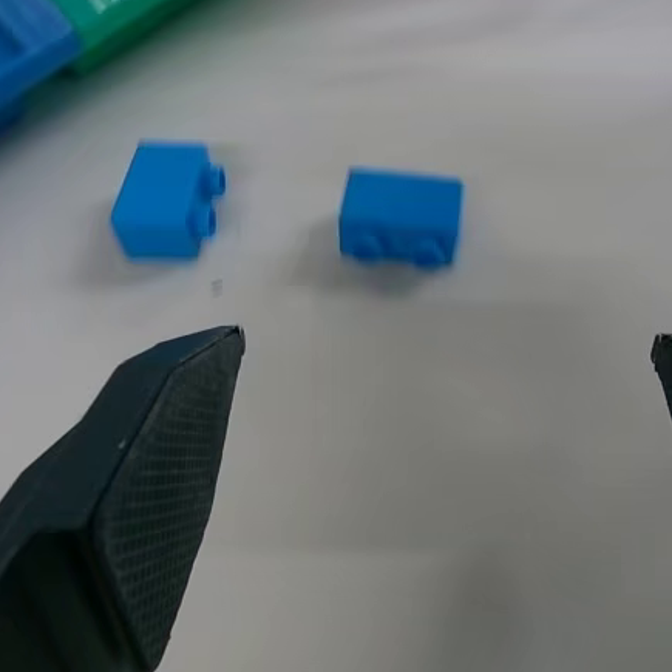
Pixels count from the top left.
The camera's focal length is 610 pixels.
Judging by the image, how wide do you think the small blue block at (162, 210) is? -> Roughly 2.4 centimeters
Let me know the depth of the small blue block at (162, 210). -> Roughly 15.7 centimeters
